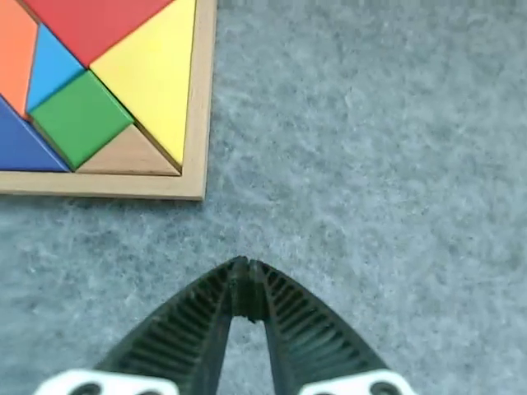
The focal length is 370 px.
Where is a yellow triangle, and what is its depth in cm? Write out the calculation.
Pixel: (145, 69)
Opposite edges: (96, 74), (188, 82)
Apparent span = √((188 − 96)² + (82 − 74)²) = 92 px
Physical span ≈ 4.4 cm
Depth = focal length × physical span ÷ apparent span = 370 × 4.4 ÷ 92 = 17.7 cm
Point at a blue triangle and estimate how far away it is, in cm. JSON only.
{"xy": [55, 66], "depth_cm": 18.0}
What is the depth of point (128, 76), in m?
0.18
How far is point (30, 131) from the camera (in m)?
0.17
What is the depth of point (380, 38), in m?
0.20
